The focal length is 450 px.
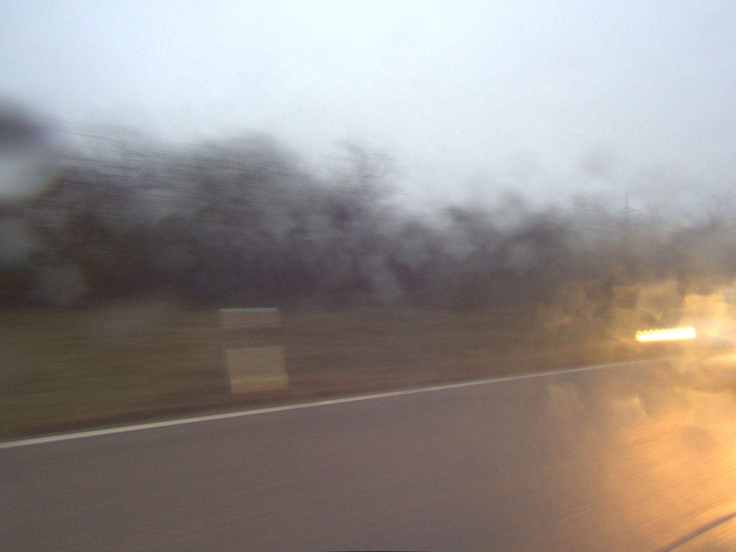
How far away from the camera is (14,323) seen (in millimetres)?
7245

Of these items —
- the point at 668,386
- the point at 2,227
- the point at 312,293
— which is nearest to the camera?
the point at 668,386

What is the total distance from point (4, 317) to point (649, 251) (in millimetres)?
19488

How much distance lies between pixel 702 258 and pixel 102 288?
23.1 meters

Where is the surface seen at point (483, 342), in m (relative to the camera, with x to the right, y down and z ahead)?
(2.67, 1.47, 10.43)

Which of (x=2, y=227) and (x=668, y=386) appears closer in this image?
(x=668, y=386)

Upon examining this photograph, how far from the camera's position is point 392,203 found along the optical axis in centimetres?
1464

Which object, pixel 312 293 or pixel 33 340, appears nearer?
pixel 33 340

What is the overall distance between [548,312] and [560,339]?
1.56 m

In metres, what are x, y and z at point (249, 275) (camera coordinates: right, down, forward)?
(-2.55, -0.01, 9.80)

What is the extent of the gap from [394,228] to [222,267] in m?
4.92

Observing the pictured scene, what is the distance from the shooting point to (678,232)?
2031 cm

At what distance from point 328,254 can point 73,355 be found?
19.5 feet

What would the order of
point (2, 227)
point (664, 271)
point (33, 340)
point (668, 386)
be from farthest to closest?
point (664, 271) > point (2, 227) > point (33, 340) > point (668, 386)

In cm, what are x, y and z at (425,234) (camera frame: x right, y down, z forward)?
(161, -112, 1262)

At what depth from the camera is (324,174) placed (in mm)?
13323

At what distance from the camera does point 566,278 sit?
15.0 m

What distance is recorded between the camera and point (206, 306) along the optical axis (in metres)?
8.93

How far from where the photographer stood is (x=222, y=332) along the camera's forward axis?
8328 mm

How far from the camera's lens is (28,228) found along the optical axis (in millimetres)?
8137

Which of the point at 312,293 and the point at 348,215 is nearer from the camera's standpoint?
the point at 312,293

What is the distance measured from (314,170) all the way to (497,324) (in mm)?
5967

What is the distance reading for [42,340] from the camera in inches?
279
